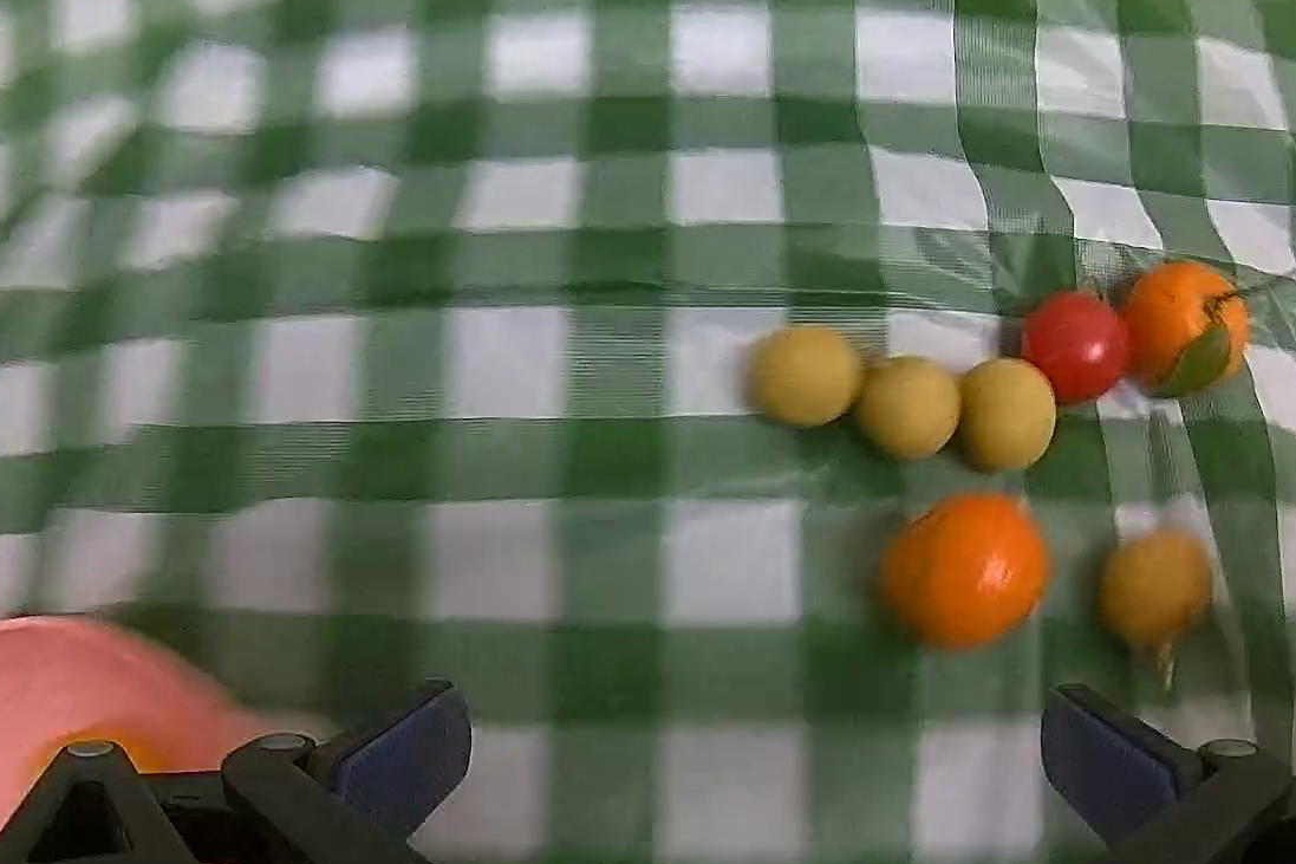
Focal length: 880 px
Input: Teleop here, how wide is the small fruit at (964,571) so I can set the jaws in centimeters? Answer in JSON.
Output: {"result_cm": 3.7}
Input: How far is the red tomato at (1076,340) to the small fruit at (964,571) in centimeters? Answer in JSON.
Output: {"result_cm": 7.4}
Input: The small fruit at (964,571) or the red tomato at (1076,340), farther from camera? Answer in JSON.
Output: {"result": "red tomato"}
